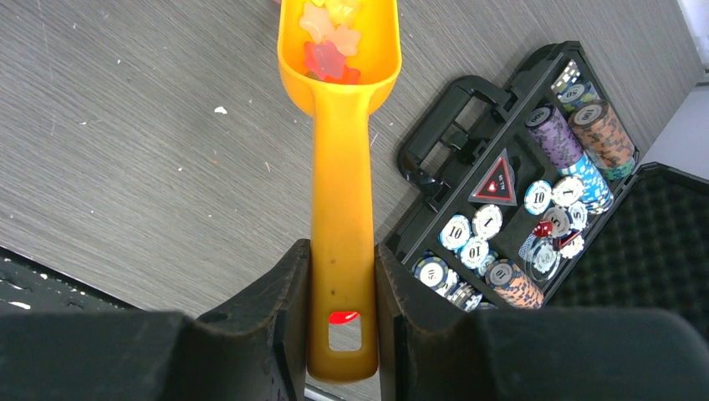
What's the depth of the spot at column 486, row 37 in this frame, in millimeters? No need to be exact. Use a full sentence. -> The camera is separated from the spot at column 486, row 37 by 403mm.
Tell me how far into the scene the spot at column 359, row 198 sits, measured from the camera. (Unit: millimeters) No need to be exact. Use a full sentence. -> Seen from the camera, the spot at column 359, row 198 lies at a depth of 132mm.
Is the spot at column 676, row 340 in front of the spot at column 78, row 94, as seen from the camera? Write 1 for yes and 0 for no. -> 1
Checking: how far is the spot at column 313, row 345 from my camera right now, in millimeters? No need to be exact. Use a full sentence. -> From where the picture was taken, the spot at column 313, row 345 is about 112mm away.
Let me check the distance from the spot at column 680, row 251 to the spot at column 313, row 345. (Unit: millimeters) No need to be exact. Use a full sentence. -> The spot at column 313, row 345 lies at a distance from the spot at column 680, row 251 of about 515mm.
